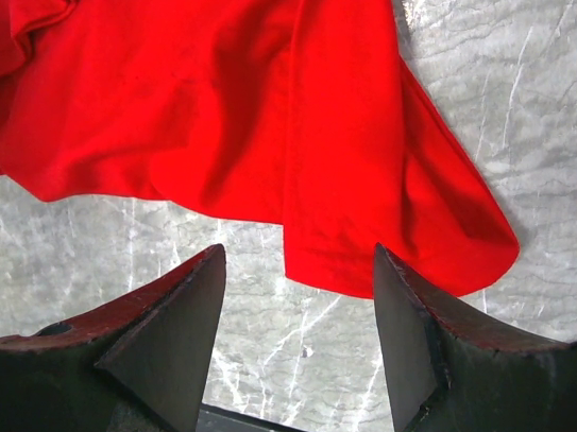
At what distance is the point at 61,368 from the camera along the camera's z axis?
2.22 inches

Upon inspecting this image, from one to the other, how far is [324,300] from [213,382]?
145 millimetres

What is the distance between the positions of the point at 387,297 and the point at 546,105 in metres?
0.12

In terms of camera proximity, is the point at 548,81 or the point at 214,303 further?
the point at 548,81

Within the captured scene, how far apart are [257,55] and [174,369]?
15.9 centimetres

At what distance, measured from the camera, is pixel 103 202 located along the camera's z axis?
1.095ft

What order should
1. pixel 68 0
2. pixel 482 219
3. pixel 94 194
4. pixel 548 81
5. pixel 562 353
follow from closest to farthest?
pixel 562 353 → pixel 548 81 → pixel 482 219 → pixel 68 0 → pixel 94 194

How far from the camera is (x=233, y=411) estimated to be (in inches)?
13.65

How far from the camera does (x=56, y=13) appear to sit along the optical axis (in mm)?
261

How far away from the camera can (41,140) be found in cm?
29.7

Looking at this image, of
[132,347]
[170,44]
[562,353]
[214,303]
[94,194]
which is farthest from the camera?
[94,194]

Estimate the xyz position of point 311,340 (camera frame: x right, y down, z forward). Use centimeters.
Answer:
(1.6, 8.2, 27.7)

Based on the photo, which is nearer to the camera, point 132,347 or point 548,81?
point 132,347

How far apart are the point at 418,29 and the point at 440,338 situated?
15.5 cm

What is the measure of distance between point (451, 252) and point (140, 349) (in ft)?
0.53

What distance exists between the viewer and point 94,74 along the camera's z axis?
0.26m

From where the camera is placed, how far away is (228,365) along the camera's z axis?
12.93 inches

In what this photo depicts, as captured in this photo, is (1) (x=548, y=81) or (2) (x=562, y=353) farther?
(1) (x=548, y=81)

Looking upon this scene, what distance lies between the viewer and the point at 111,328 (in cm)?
7.8

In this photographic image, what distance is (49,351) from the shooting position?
0.06 m

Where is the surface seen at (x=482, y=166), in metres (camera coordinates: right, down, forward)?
(0.090, -0.023, 0.187)

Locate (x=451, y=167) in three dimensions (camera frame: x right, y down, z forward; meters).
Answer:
(0.076, -0.023, 0.190)

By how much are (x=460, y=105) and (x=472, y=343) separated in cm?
14.9
